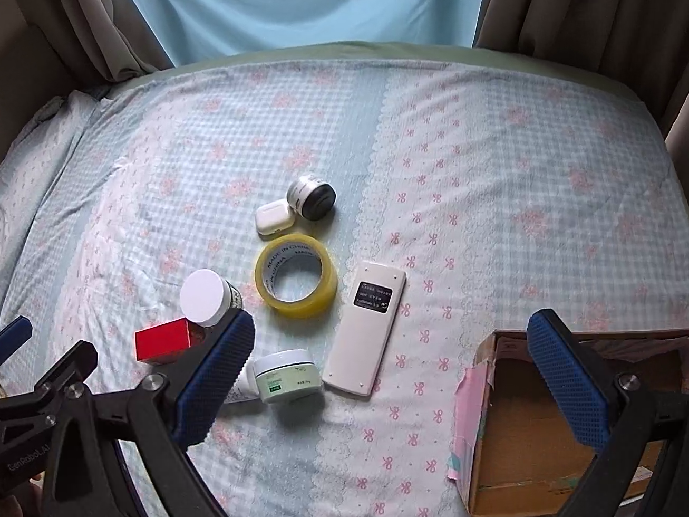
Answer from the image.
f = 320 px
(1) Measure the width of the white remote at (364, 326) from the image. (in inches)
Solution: It's about 2.3 inches across.
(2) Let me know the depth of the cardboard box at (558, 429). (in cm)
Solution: Approximately 27.4 centimeters.
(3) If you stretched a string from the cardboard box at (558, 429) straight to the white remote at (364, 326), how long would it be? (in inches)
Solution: I get 10.2 inches.
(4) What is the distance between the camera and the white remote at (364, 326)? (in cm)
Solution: The camera is 34.8 centimeters from the white remote at (364, 326).
